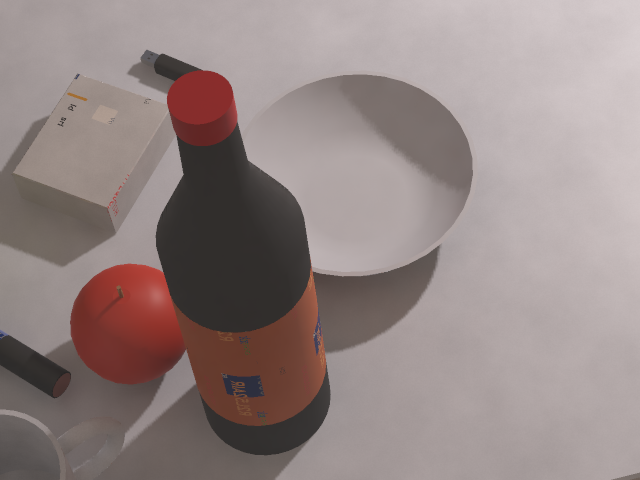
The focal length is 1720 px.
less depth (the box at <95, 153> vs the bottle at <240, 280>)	the bottle
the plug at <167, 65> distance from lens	1149 mm
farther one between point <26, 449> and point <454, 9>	point <454, 9>
